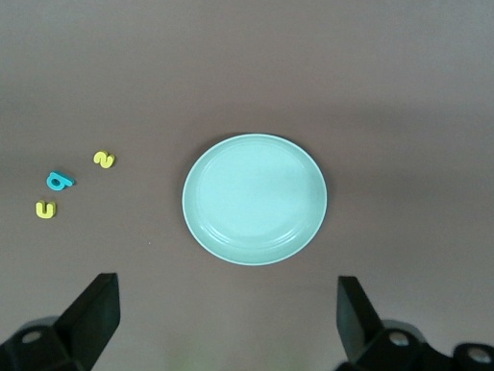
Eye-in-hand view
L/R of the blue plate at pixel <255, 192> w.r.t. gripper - Right
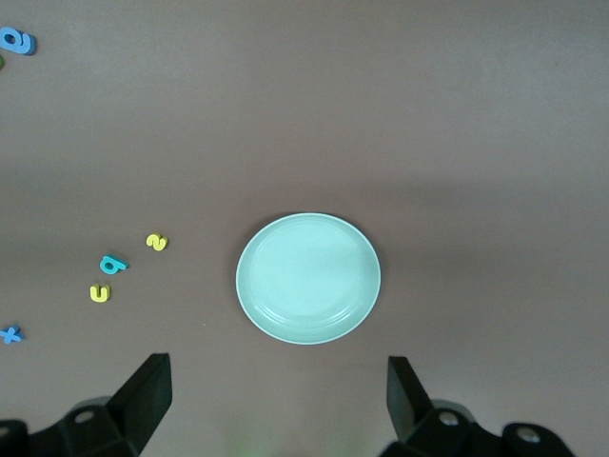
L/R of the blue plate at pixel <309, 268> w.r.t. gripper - Right
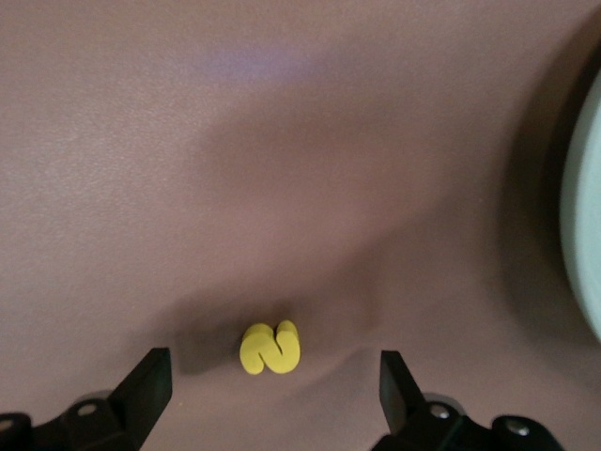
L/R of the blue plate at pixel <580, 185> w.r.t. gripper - Right
